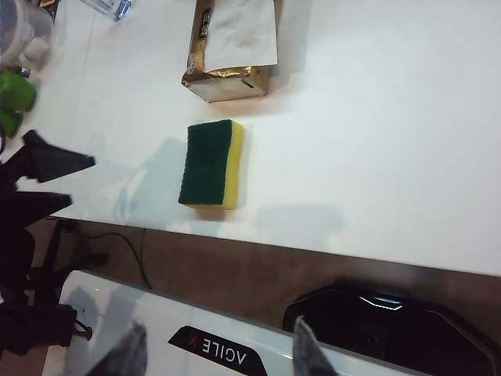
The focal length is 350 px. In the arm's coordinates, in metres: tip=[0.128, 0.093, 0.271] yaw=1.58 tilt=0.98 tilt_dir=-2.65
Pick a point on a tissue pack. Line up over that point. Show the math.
Tissue pack: at (231, 47)
Where the gripper would land: (485, 296)
Error right in the image ≈ -0.158 m
Error up in the image ≈ 0.268 m
Image right, in the arm's axes = (cos(yaw), sin(yaw)) = (cos(1.58), sin(1.58)) = (-0.009, 1.000)
Image up, in the arm's axes = (-sin(yaw), cos(yaw)) = (-1.000, -0.009)
Move = error right × image right + error up × image up = -0.158 × (-0.009, 1.000) + 0.268 × (-1.000, -0.009) = (-0.267, -0.160) m
New position = tip + move = (0.128, 0.093) + (-0.267, -0.160) = (-0.139, -0.067) m
Distance to move = √((-0.267)² + (-0.160)²) = 0.311 m
Lined up before moving (within 0.02 m)? 0.311 ≥ 0.02, so no
